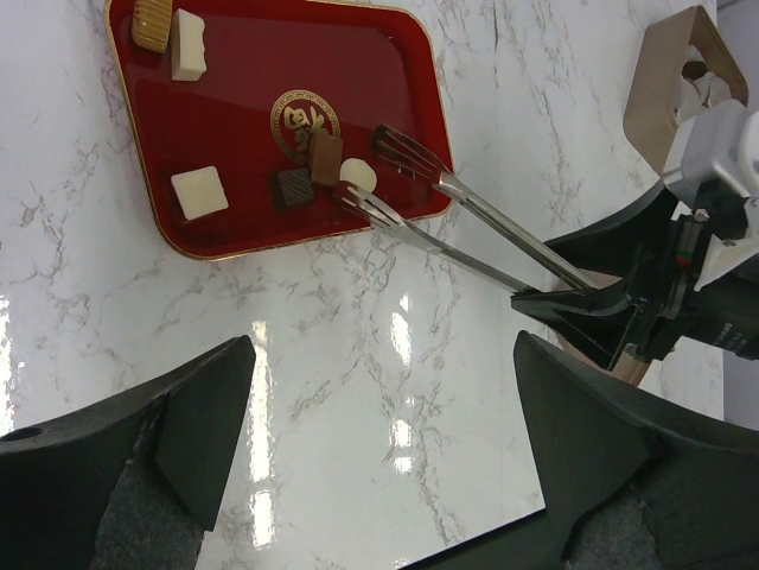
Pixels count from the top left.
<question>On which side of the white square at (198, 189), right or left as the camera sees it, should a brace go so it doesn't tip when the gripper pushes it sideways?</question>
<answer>left</answer>
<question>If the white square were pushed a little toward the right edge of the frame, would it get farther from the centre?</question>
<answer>no</answer>
